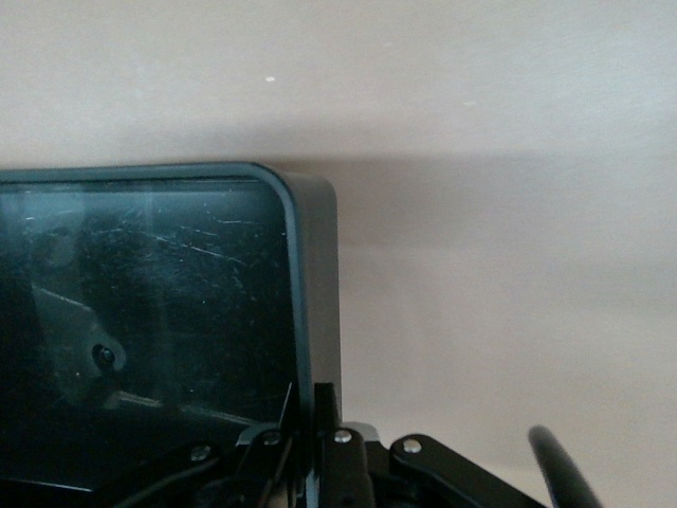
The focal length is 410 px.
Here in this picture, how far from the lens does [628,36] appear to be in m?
0.24

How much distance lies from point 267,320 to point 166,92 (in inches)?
7.79

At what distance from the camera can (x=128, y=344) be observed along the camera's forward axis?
0.28 metres

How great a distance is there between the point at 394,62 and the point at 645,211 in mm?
196

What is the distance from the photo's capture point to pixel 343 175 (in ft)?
1.00

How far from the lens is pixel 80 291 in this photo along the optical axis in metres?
0.28

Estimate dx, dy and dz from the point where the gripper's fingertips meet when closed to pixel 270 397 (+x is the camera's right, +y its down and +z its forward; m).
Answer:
(-0.033, 0.028, 0.089)

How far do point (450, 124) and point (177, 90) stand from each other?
205 mm

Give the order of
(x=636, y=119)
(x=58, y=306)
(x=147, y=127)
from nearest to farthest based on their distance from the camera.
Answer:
1. (x=636, y=119)
2. (x=58, y=306)
3. (x=147, y=127)

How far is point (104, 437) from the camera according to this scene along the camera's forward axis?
27.5cm

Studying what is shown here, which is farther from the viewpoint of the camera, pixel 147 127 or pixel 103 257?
pixel 147 127

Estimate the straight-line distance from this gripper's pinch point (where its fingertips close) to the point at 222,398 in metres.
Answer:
0.13

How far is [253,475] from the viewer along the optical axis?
0.10m

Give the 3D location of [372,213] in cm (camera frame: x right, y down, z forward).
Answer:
(2.4, -3.2, 30.9)

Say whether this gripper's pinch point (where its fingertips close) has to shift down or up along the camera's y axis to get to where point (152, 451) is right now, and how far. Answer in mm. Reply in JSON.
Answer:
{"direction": "down", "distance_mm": 69}

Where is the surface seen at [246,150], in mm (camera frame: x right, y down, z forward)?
(-72, -80, 313)

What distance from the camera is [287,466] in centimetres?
11.1

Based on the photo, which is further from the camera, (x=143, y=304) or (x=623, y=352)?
(x=623, y=352)

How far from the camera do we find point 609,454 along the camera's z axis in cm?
33.1

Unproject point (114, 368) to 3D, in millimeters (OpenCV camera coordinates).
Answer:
(-159, 80, 286)

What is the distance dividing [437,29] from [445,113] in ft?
0.17

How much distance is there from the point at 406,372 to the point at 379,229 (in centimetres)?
12.6

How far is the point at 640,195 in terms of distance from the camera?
26.9 centimetres

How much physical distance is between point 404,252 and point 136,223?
18.6 cm

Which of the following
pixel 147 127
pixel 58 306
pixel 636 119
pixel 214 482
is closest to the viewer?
pixel 214 482

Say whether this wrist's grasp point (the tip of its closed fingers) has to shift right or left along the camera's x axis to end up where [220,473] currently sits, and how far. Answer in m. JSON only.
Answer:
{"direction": "left", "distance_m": 0.021}

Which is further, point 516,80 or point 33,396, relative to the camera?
point 33,396
